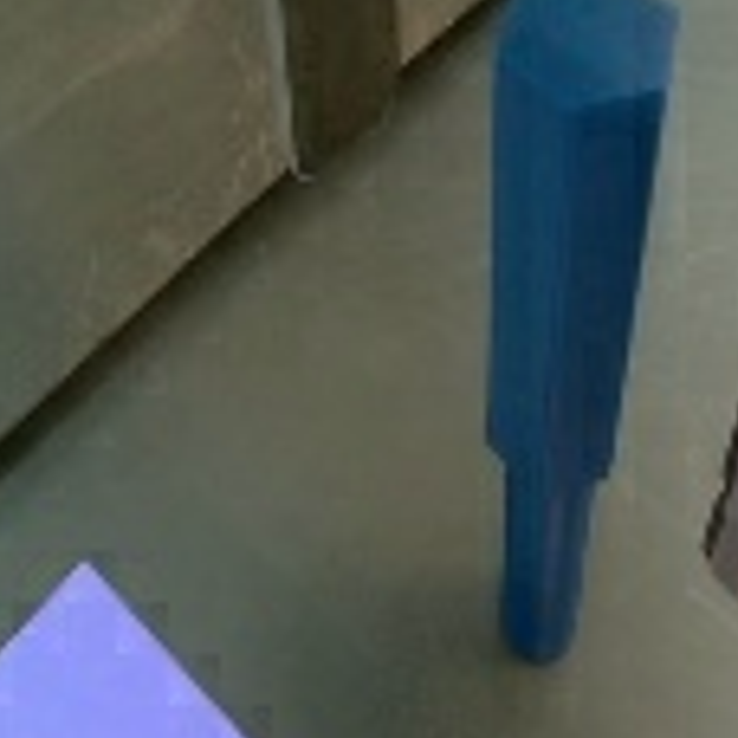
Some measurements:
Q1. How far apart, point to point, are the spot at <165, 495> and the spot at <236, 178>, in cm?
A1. Close to 6.2 centimetres.

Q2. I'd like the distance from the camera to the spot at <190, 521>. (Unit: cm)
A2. 21.3 centimetres or so.

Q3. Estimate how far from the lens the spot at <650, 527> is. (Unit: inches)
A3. Somewhere near 8.0 inches.

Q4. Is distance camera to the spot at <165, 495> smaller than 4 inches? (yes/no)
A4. no

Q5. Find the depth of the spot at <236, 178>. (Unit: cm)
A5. The spot at <236, 178> sits about 24.6 centimetres away.

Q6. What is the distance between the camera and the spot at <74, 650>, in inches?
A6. About 5.3 inches from the camera.

